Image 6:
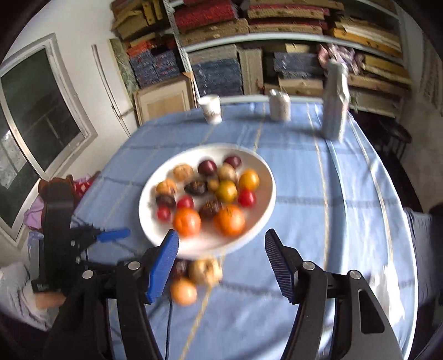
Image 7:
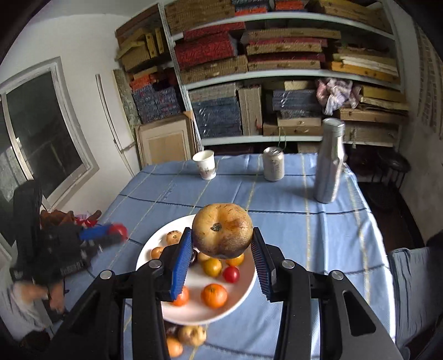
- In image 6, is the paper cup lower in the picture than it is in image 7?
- No.
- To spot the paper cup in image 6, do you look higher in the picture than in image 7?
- Yes.
